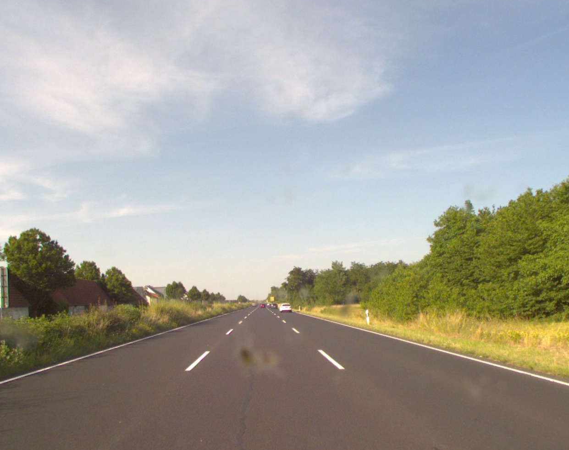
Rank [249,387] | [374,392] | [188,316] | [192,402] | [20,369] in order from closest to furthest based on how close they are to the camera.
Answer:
[192,402] → [374,392] → [249,387] → [20,369] → [188,316]

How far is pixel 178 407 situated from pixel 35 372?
17.8 ft

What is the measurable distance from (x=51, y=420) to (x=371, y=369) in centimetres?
660

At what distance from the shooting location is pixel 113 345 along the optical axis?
16.1 m

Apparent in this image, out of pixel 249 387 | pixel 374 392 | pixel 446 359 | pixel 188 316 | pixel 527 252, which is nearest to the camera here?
pixel 374 392

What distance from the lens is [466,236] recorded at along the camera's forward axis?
40.8 m

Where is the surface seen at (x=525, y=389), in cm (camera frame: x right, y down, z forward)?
(404, 274, 737)

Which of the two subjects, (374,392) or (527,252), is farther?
(527,252)

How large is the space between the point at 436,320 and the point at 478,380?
17671 millimetres

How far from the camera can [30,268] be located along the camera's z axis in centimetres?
4479

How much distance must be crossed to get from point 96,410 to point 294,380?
12.4 ft

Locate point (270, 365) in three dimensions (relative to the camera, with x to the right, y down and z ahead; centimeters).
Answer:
(-33, 340, 1050)

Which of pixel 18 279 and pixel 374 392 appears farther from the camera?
pixel 18 279

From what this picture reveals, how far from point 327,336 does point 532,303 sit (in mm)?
14850

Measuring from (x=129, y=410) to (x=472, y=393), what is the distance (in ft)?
17.9

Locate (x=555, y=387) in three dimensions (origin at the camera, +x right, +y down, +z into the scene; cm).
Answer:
(468, 279, 764)

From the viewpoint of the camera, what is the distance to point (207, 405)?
627 centimetres

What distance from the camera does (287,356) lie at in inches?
481

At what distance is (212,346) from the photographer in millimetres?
15455

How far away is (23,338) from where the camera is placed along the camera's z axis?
11.1m

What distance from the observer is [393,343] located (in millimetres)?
15688

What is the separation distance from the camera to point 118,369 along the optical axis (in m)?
10.1
